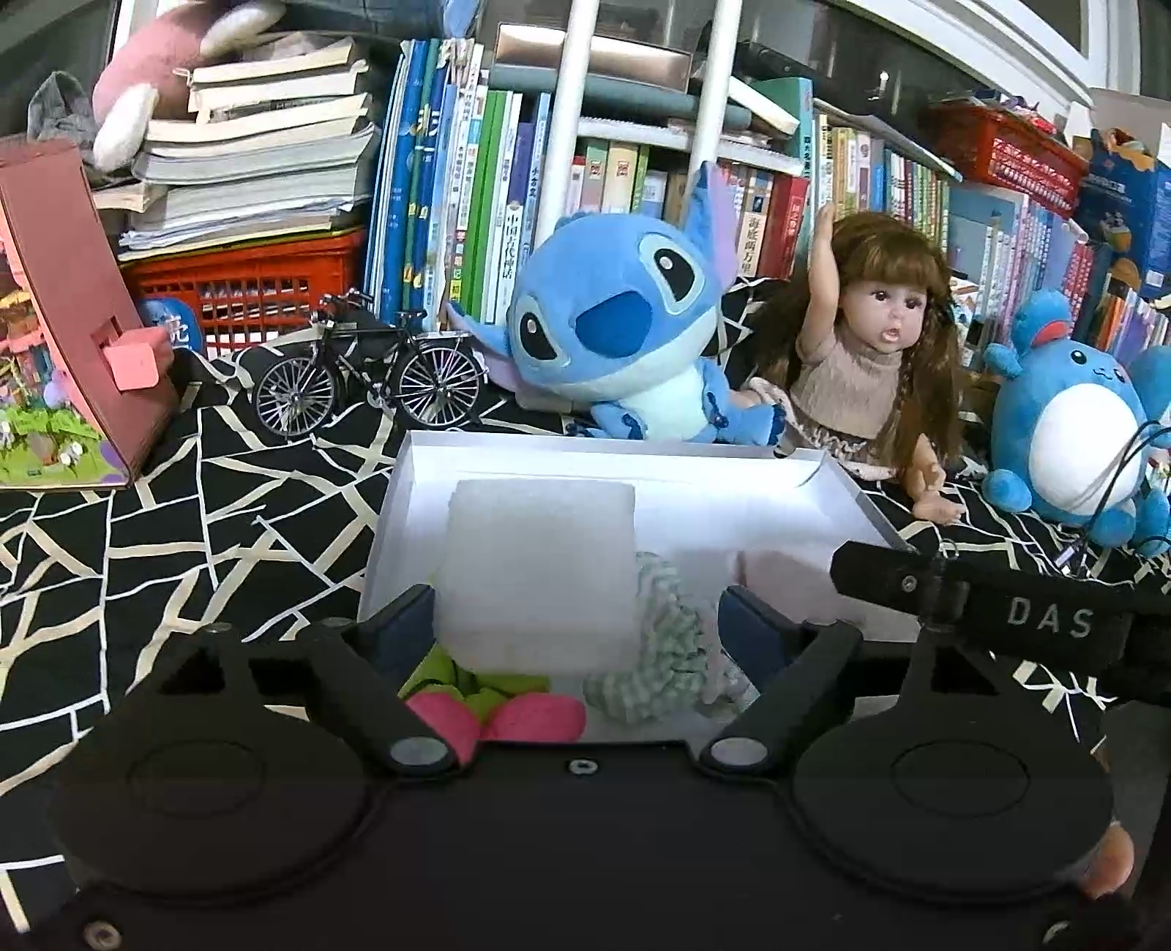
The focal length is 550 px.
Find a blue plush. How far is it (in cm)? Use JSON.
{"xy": [622, 328], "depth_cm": 31.5}
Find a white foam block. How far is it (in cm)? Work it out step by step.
Location: (541, 562)
Edges: (435, 575), (637, 581)
Size in the image = √((637 - 435)² + (581 - 575)²) = 202 px
True size ≈ 5.7 cm
Depth = focal length · true size / size in the image = 550 · 5.7 / 202 = 15.5 cm
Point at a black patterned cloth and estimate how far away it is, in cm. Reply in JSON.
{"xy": [184, 512], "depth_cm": 26.7}
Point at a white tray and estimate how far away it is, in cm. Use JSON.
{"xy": [762, 468], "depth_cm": 36.5}
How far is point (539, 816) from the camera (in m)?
0.049
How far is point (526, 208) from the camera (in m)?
0.393
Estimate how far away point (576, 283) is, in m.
0.311
